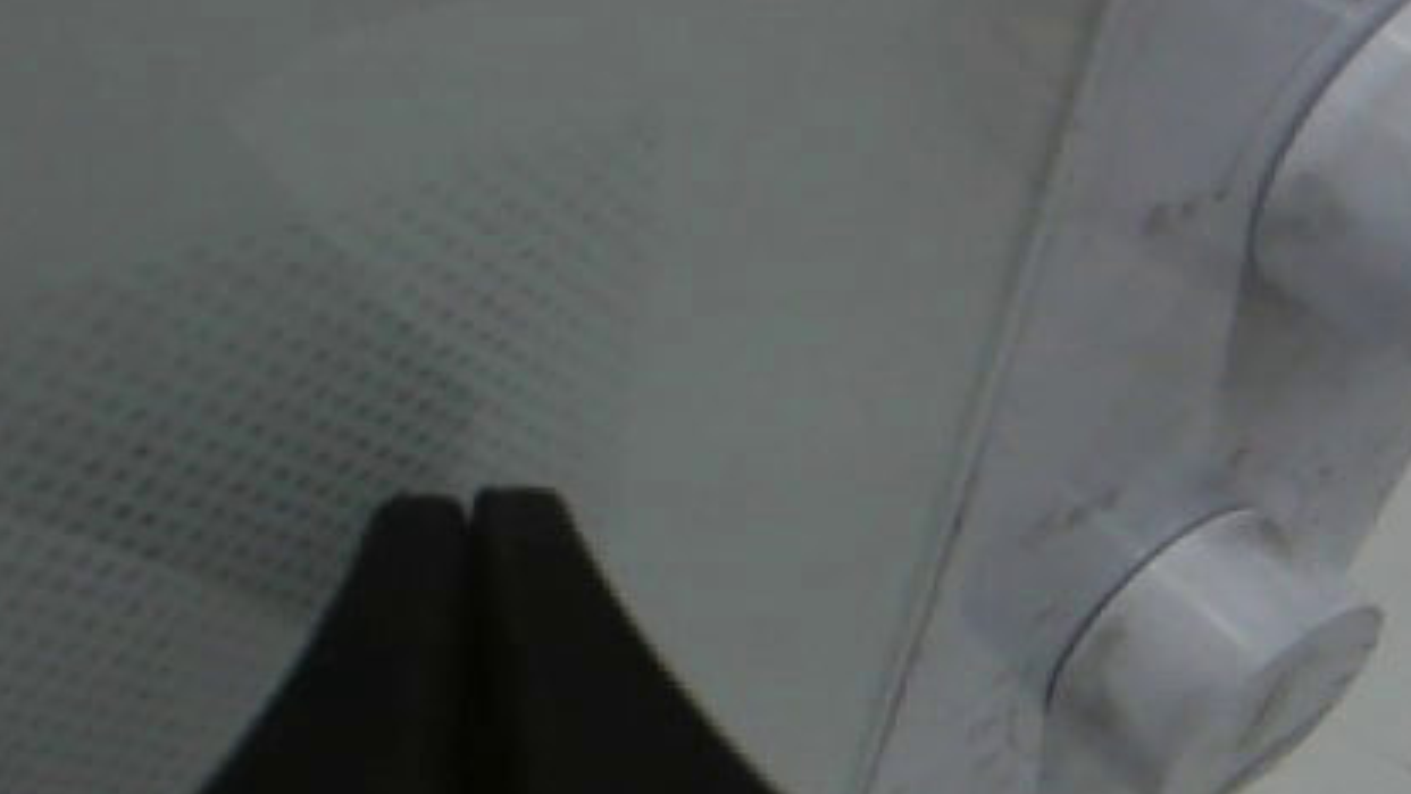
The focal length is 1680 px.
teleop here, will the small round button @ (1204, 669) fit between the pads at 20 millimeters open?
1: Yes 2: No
2

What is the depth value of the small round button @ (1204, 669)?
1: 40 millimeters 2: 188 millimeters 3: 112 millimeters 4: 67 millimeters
2

